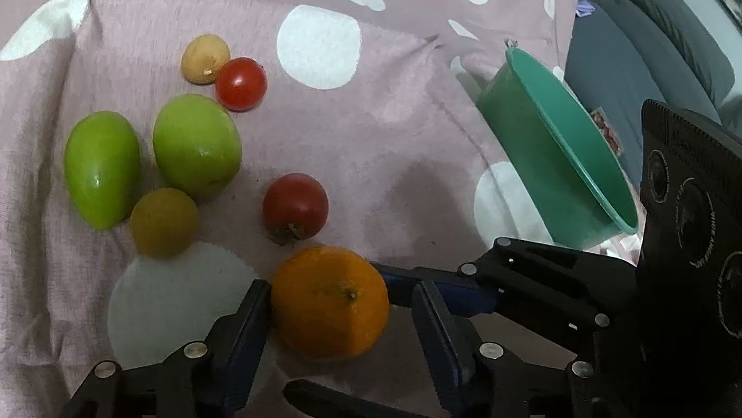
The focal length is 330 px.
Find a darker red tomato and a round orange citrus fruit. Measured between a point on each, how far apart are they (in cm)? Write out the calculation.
Darker red tomato: pixel (295, 208), depth ≈ 12.9 cm
Round orange citrus fruit: pixel (330, 301), depth ≈ 9.9 cm
Offset across the image ≈ 3.3 cm
Depth offset = 12.9 − 9.9 = 3.0 cm
Total distance = √(offset across the image² + depth offset²) = √(3.3² + 3.0²) = 4.5 cm
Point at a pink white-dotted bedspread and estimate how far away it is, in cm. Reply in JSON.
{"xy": [400, 118], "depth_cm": 22.3}
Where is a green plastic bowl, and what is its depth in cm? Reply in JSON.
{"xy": [558, 144], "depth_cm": 17.9}
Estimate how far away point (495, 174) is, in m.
0.21
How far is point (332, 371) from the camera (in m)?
0.12
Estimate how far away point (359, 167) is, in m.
0.18
